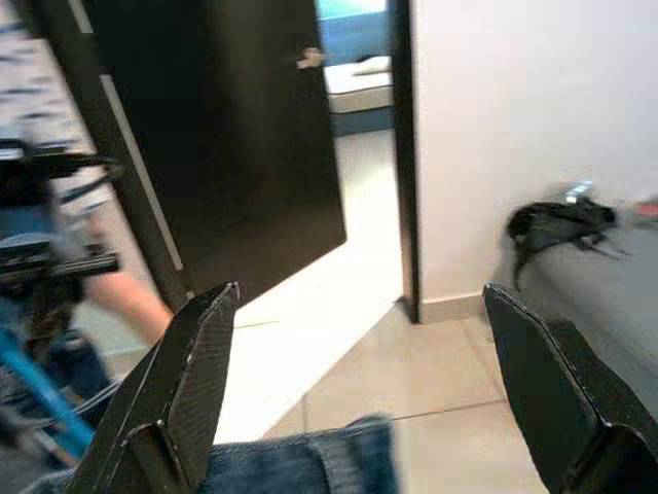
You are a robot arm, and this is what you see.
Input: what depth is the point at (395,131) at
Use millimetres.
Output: 1111 millimetres
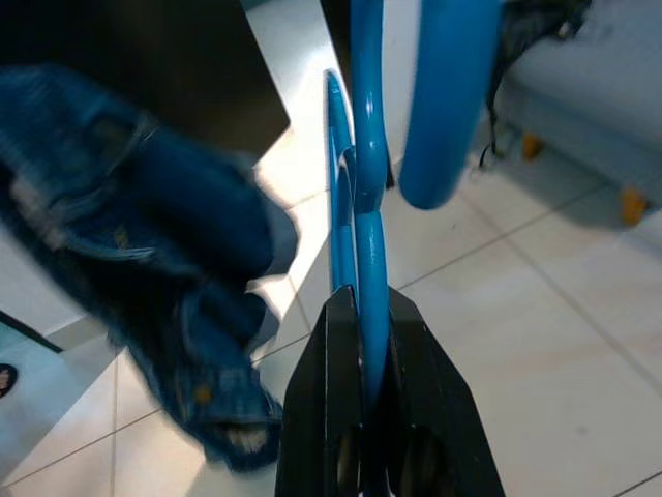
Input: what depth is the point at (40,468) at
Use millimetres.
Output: 934 millimetres
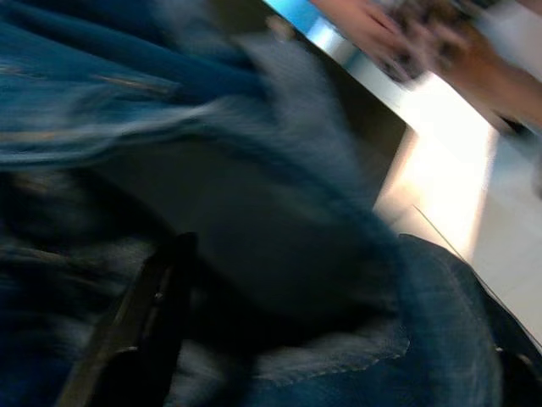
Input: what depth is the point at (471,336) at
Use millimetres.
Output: 68 millimetres
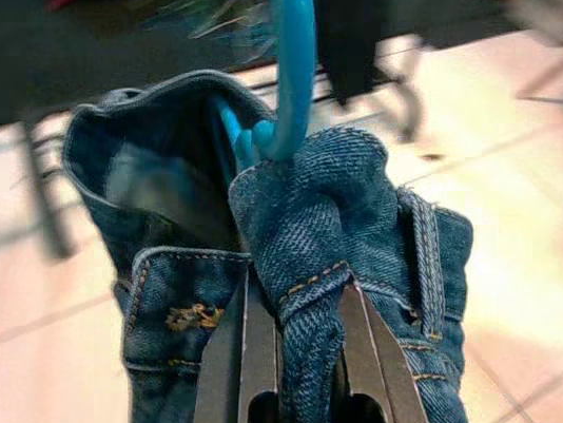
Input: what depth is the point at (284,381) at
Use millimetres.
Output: 73 millimetres
